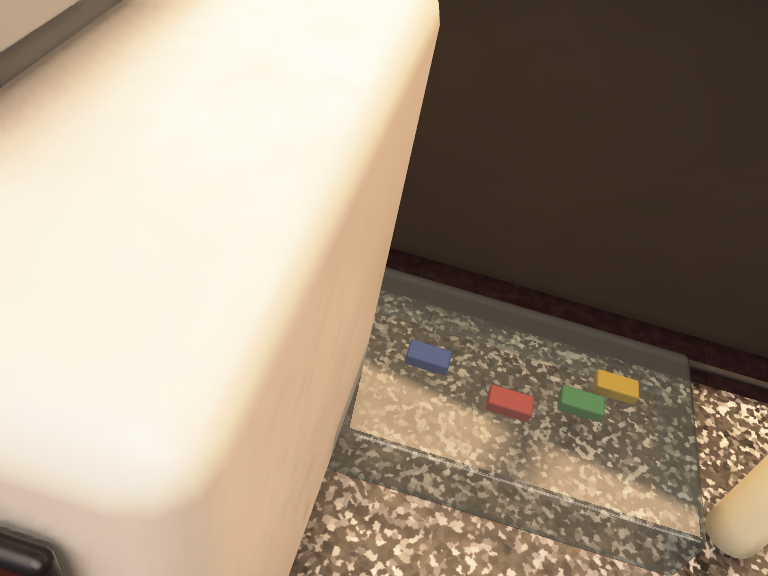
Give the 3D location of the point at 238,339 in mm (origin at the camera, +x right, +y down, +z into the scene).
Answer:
(-54, 19, 256)

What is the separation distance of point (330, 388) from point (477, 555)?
1.021 feet

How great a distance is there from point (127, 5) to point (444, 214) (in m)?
2.015

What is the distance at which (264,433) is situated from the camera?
0.295 meters

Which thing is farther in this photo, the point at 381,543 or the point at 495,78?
the point at 495,78

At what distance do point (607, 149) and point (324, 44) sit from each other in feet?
6.009

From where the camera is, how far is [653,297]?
240.7cm

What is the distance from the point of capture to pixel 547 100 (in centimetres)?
202.8

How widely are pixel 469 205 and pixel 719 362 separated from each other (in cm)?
102.4

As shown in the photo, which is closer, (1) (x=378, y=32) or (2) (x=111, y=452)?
(2) (x=111, y=452)

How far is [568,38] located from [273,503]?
1.797 metres

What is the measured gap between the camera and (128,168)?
0.305 metres

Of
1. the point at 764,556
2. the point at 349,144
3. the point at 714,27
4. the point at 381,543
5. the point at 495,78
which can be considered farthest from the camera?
the point at 495,78

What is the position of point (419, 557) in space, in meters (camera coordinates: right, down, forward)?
(0.036, 0.272, 0.702)

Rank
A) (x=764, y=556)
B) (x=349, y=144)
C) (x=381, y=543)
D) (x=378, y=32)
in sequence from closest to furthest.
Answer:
(x=349, y=144) < (x=378, y=32) < (x=381, y=543) < (x=764, y=556)

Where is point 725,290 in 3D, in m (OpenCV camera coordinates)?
(1.135, 0.008, 2.316)

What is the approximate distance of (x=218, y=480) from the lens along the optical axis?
24.1 cm

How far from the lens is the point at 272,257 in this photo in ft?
0.936

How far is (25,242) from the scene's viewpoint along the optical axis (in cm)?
26.4

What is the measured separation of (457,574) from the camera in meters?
0.696

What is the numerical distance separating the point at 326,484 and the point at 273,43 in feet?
1.597

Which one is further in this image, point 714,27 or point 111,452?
point 714,27

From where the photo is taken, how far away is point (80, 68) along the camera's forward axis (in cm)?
35.4
